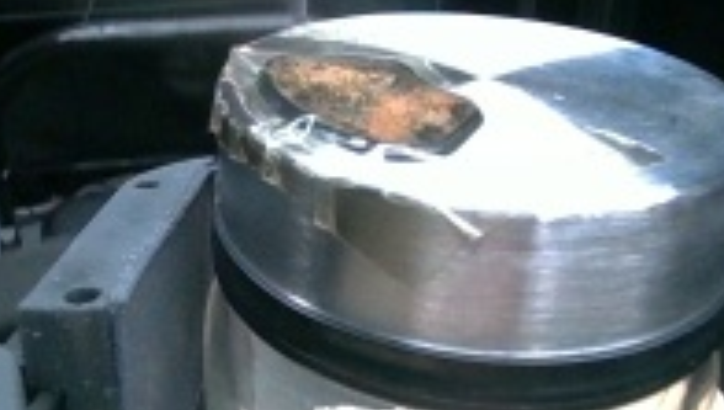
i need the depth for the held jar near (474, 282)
6.8cm.
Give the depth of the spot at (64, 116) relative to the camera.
71.4cm.
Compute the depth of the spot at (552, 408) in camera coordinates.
7.2cm.
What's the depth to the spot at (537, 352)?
7.0cm.
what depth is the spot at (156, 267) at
8.1cm.
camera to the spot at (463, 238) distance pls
6.6cm.
